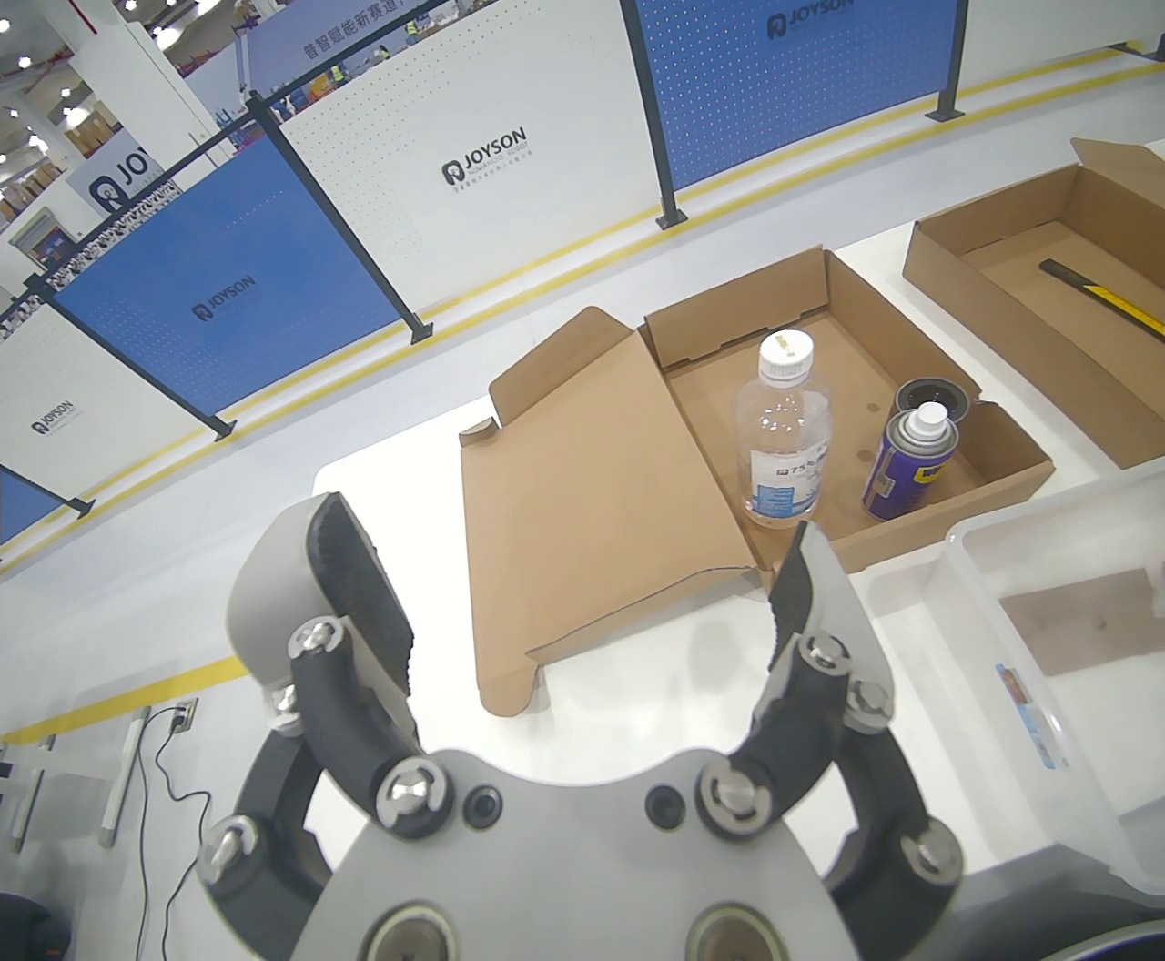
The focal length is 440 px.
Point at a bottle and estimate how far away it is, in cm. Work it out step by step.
Pixel: (783, 439)
Endpoints: (736, 431), (831, 426)
Apparent size = √((831 − 736)² + (431 − 426)²) = 95 px
Actual size ≈ 6.1 cm
Distance = focal length × actual size ÷ apparent size = 440 × 6.1 ÷ 95 = 28.3 cm
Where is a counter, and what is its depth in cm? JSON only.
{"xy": [654, 692], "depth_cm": 35.5}
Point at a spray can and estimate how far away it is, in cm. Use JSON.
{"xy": [908, 461], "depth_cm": 29.5}
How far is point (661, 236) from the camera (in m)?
2.119
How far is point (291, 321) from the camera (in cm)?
228.7
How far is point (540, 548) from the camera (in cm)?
43.4
